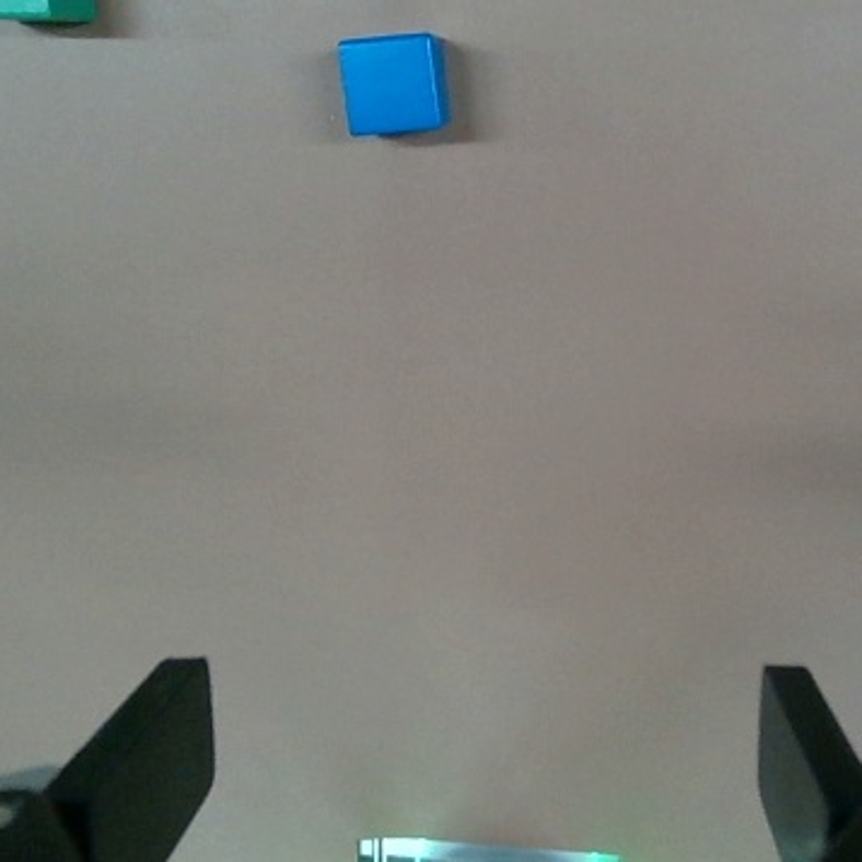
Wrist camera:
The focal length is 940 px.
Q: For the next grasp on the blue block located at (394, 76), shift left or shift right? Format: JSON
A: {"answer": "left"}
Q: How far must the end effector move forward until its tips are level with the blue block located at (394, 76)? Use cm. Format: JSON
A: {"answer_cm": 34.3}
